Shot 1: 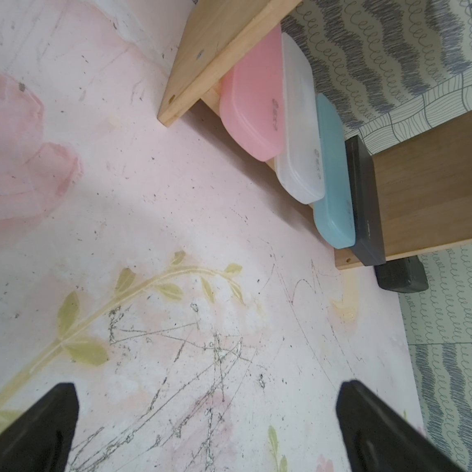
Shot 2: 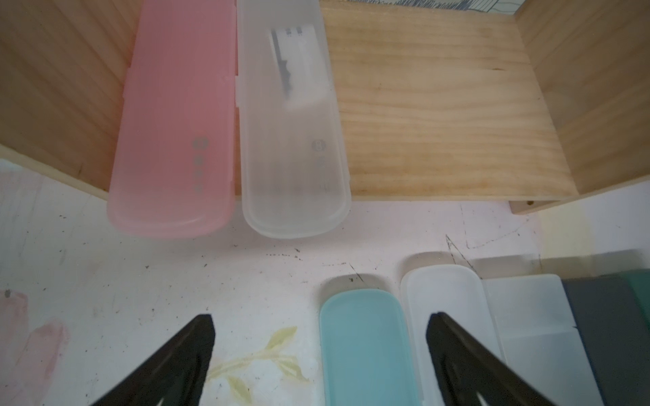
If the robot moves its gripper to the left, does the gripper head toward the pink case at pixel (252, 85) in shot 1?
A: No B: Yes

A

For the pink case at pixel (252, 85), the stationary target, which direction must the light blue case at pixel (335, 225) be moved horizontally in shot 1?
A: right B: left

B

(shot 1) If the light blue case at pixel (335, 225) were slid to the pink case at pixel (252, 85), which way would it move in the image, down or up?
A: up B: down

A

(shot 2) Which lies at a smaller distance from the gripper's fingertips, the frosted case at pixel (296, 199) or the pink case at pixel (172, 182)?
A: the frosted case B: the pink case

A

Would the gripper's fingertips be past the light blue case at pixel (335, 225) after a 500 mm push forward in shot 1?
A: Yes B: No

A

